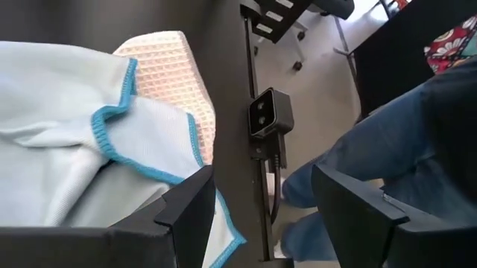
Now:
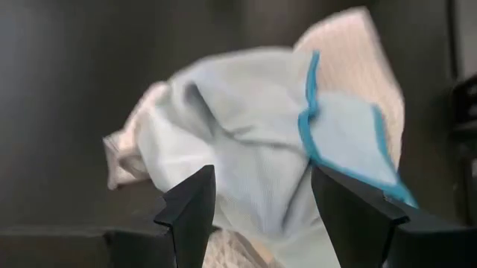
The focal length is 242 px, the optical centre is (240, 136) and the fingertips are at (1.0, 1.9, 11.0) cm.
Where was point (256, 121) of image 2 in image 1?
[48, 122]
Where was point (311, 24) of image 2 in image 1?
[133, 37]
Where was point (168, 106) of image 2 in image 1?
out of view
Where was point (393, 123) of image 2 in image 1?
[207, 132]
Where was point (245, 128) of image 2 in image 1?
[33, 130]
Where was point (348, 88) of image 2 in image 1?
[167, 98]
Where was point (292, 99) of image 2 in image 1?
[101, 101]
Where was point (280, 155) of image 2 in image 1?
[70, 156]
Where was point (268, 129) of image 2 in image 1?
[62, 129]
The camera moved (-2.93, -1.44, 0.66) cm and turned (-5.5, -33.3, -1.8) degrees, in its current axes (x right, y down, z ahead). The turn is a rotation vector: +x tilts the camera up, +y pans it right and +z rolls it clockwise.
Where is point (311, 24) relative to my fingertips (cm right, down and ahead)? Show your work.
In image 1: (133, 37)
Lens distortion: small
Corrected for the turn = (133, 37) rotated by (5.5, 33.3, 1.8) degrees = (282, 16)
Shift in x = 282 - 311 = -29 px
Pixels from centre = 282 - 240 = 42 px
Depth = (focal length · move right - pixels from centre · move ahead) / shift = (242 · (-2.93) - 42 · 0.66) / (-29) = (-709.06 - 27.72) / (-29) = -736.78 / (-29) = 25.4 cm
Right of the camera ≈ 7.6 cm
Down from the camera ≈ -11.8 cm
Offset = (right, down, depth) - fingertips = (7.6, -11.8, 25.4) - (1.0, 1.9, 11.0) = (6.6, -13.7, 14.4) cm
If I closed now, would that point be between the fingertips? no
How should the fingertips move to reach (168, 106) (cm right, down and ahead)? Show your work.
In image 1: out of view, so can't triangulate
Depth ≈ 17.2 cm
Right of the camera = (x - centre x) · depth / focal length = (168 - 240) · 17.2 / 242 = -5.1 cm
Down from the camera = (y - centre y) · depth / focal length = (106 - 136) · 17.2 / 242 = -2.1 cm
Offset = (right, down, depth) - fingertips = (-5.1, -2.1, 17.2) - (1.0, 1.9, 11.0) = (-6.1, -4.0, 6.2) cm
If I closed now, would that point be between the fingertips? no
